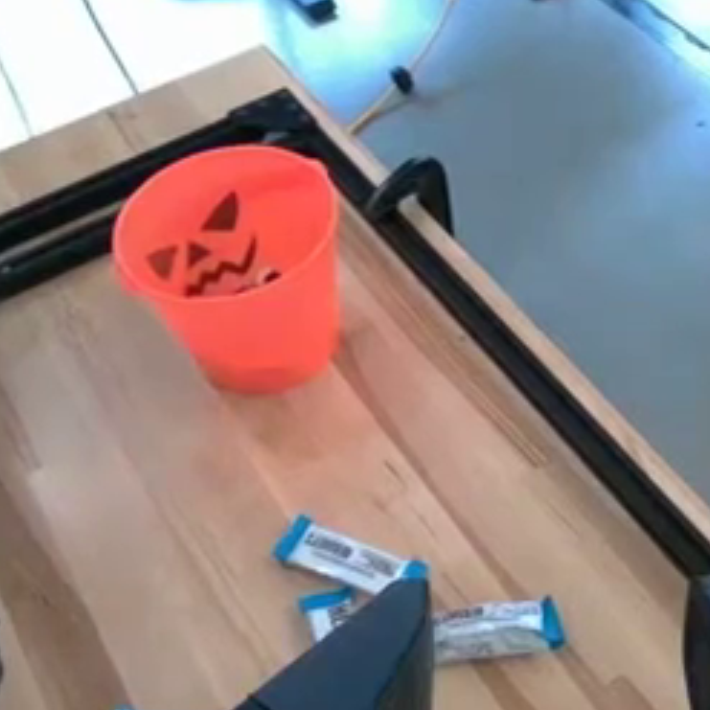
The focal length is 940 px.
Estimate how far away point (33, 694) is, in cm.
55.2
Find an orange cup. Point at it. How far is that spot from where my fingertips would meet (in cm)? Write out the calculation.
Where the fingertips would meet: pixel (575, 615), depth ≈ 10.9 cm
Orange cup: pixel (225, 225), depth ≈ 68.4 cm
Forward = object depth - fingertip depth = 68.4 - 10.9 = 57.5 cm
Right of the fingertips ≈ -20.1 cm
Down from the fingertips ≈ -18.8 cm
Total distance = √(forward² + right² + down²) = √(57.5² + (-20.1)² + (-18.8)²) = 63.7 cm
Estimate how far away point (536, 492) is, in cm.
61.7
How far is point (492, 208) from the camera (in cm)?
204.4
